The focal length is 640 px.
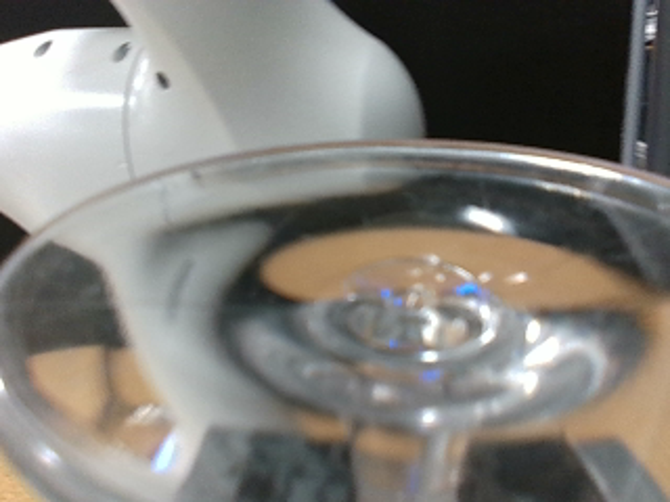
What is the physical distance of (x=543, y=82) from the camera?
2.279ft

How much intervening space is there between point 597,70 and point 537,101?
71mm

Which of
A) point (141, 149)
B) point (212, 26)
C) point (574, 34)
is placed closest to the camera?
point (212, 26)

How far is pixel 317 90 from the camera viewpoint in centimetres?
29.1

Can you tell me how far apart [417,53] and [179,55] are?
1.450 ft

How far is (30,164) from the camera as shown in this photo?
320 millimetres

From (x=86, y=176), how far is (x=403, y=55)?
433mm

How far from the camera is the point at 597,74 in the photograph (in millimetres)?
698

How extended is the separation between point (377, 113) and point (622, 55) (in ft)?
1.648

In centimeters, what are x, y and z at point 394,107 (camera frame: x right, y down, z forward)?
(2.4, -6.9, 31.1)

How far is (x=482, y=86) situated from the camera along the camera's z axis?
689 mm

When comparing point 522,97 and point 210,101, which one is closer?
point 210,101

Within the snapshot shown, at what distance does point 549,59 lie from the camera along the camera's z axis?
0.686 metres

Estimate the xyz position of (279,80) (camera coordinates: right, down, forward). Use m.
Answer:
(-0.030, -0.075, 0.285)

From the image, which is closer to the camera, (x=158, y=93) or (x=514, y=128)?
(x=158, y=93)

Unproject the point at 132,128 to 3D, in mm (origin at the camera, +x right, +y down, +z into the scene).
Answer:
(-101, -58, 305)

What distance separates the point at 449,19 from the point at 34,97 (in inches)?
18.13

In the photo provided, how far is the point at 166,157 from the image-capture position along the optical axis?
30.4cm

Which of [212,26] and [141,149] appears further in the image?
[141,149]

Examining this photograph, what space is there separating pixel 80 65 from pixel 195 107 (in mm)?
72

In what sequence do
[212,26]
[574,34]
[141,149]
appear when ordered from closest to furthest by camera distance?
[212,26], [141,149], [574,34]

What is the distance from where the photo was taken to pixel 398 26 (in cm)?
65.8

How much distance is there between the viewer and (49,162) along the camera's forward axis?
12.50 inches
